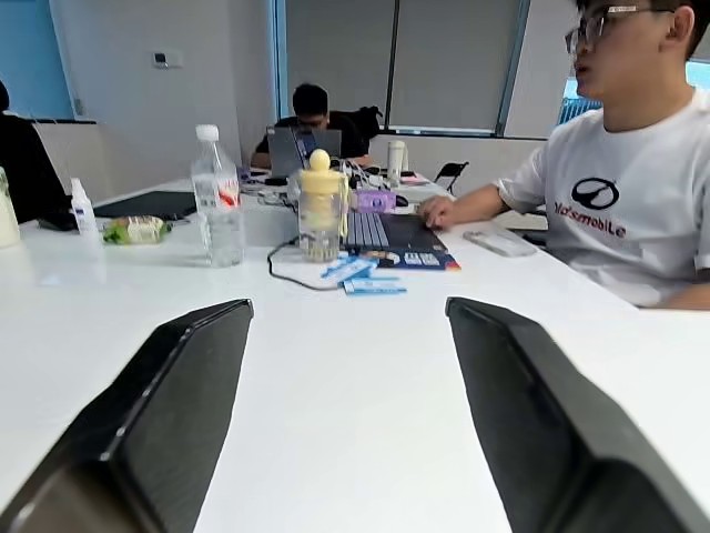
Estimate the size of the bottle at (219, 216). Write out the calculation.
Actual size ≈ 23.2 cm
Endpoints: (207, 125), (227, 266)
Size in the image = √((227 − 207)² + (266 − 125)²) = 142 px
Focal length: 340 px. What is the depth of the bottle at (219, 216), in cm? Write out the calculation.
Distance = focal length × actual size ÷ size in the image = 340 × 23.2 ÷ 142 = 55.5 cm
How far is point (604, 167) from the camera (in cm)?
71.2
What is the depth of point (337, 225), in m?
0.656
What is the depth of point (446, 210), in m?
0.930
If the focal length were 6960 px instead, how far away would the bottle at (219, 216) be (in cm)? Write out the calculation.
Distance = focal length × actual size ÷ size in the image = 6960 × 23.2 ÷ 142 = 1137.1 cm
